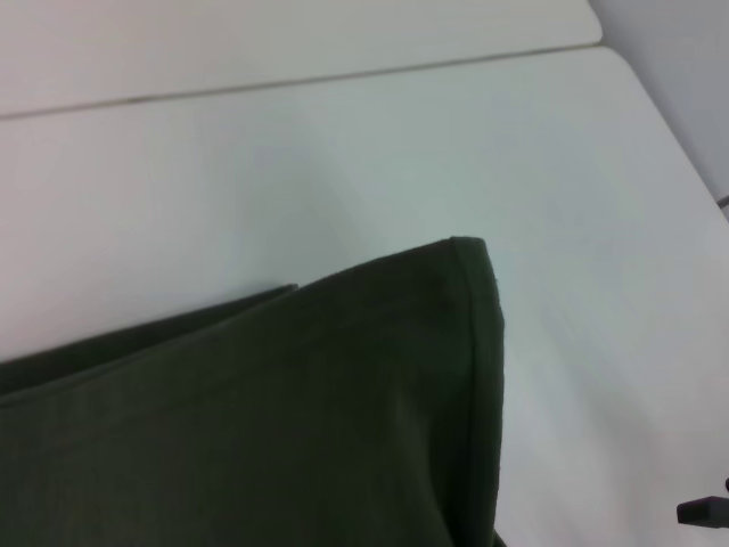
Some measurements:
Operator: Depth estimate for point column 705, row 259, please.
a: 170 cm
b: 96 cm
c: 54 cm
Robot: c
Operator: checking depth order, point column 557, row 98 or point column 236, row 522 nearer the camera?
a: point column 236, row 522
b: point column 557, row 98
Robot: a
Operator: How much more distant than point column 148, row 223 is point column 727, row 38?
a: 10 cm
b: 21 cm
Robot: b
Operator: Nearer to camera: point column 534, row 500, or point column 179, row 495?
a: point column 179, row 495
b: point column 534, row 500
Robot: a
